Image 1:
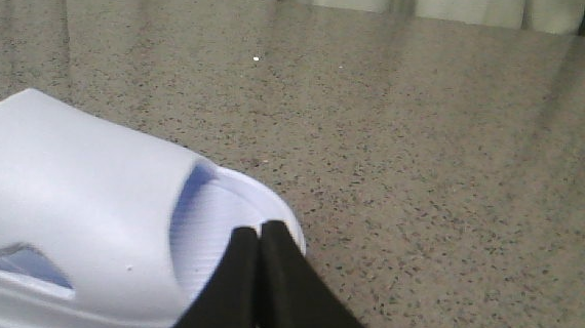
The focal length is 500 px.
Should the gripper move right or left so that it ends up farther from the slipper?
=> right
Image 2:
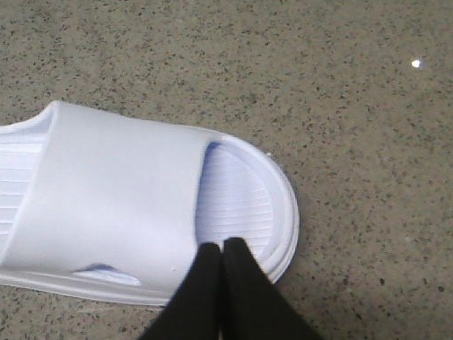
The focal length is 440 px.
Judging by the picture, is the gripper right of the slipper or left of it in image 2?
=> right
